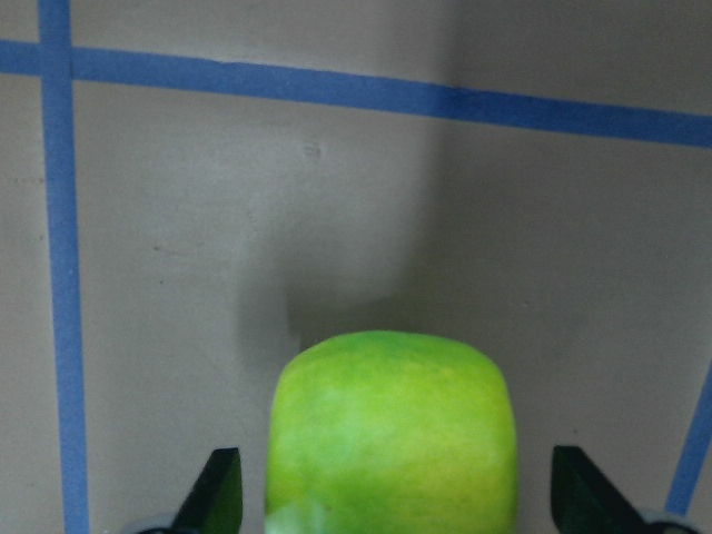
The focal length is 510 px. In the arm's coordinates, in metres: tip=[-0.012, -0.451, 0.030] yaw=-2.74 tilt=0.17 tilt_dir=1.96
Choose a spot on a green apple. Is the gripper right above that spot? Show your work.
Green apple: at (395, 428)
Where the gripper would land: (392, 400)
Gap right in the picture ≈ -0.003 m
Gap up in the picture ≈ 0.028 m, ignoring height (the point only appears below the landing spot because of the viewpoint)
Picture right, in the arm's axes = (cos(yaw), sin(yaw)) = (cos(-2.74), sin(-2.74)) = (-0.920, -0.391)
Picture up, in the arm's axes = (-sin(yaw), cos(yaw)) = (0.391, -0.920)
Move = gap right * picture right + gap up * picture up = -0.003 * (-0.920, -0.391) + 0.028 * (0.391, -0.920) = (0.014, -0.025) m
Goal = tip + move = (-0.012, -0.451) + (0.014, -0.025) = (0.002, -0.476) m
Distance to move = sqrt(0.014^2 + (-0.025)^2) = 0.029 m
Lined up (within 0.02 m)? 0.029 >= 0.02, so no
